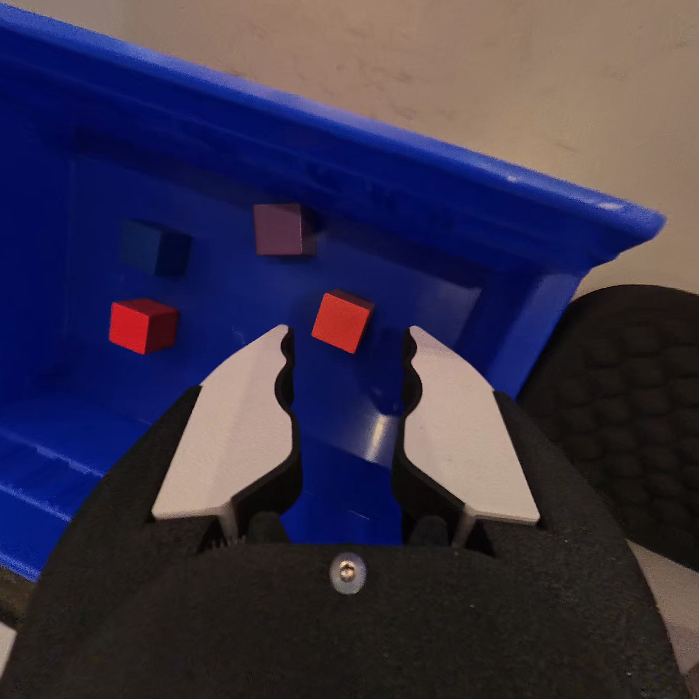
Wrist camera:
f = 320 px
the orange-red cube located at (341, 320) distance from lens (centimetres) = 16
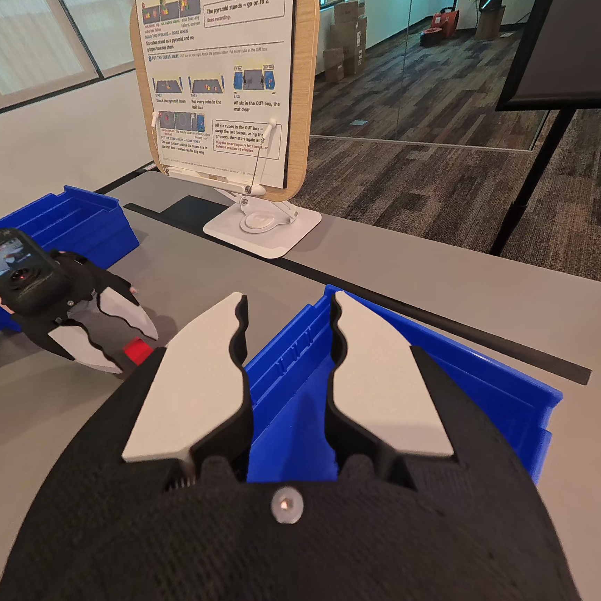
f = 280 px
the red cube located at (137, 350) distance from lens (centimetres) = 37
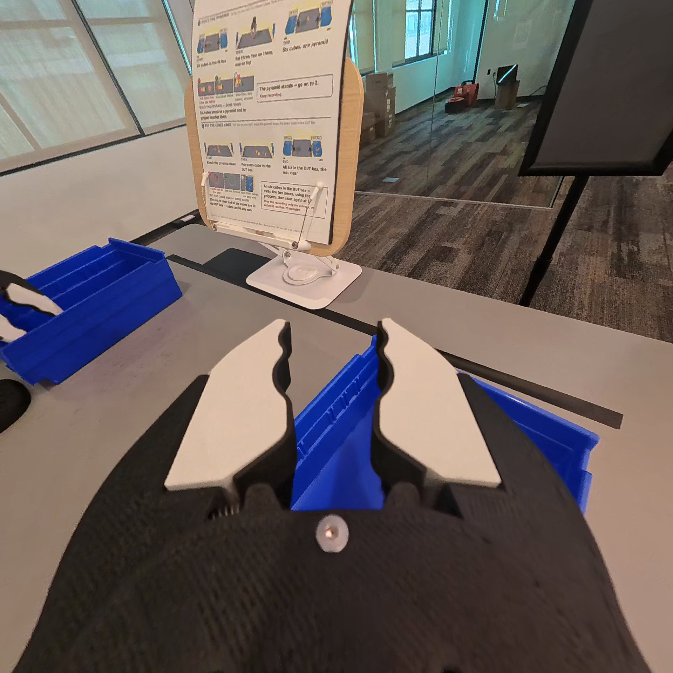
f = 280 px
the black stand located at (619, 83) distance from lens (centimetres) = 49
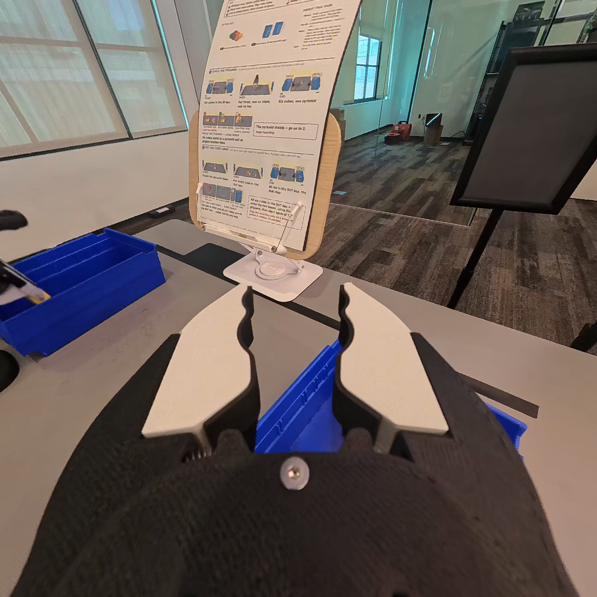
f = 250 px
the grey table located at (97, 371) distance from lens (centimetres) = 44
